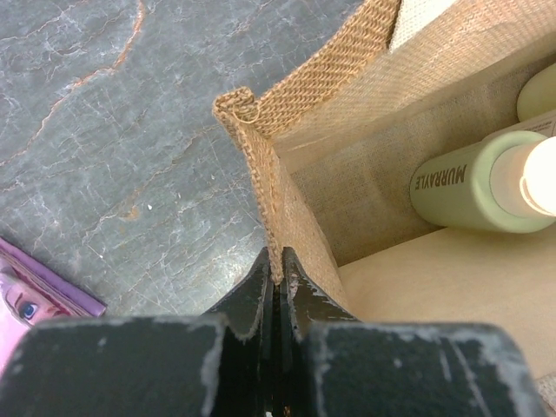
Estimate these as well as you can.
<question>Distance from camera to the spot at (26, 309): does it exceed 30 inches?</question>
<answer>no</answer>
<question>How far off is the spot at (171, 76) from whoever took this picture in inches? Answer in a sentence.</question>
<answer>The camera is separated from the spot at (171, 76) by 13.8 inches.</answer>
<question>does the spot at (147, 15) sit further than 30 inches away from the lens</question>
<answer>no</answer>
<question>distance from camera to the spot at (120, 310) in inches? Answer in a sentence.</question>
<answer>From the lens, the spot at (120, 310) is about 13.7 inches away.</answer>
<question>the depth at the spot at (199, 233) in inches? Answer in a sentence.</question>
<answer>The picture puts the spot at (199, 233) at a depth of 13.7 inches.</answer>
<question>What's the range from the camera to the spot at (41, 115) in inches? Answer in a sentence.</question>
<answer>The range from the camera to the spot at (41, 115) is 13.8 inches.</answer>
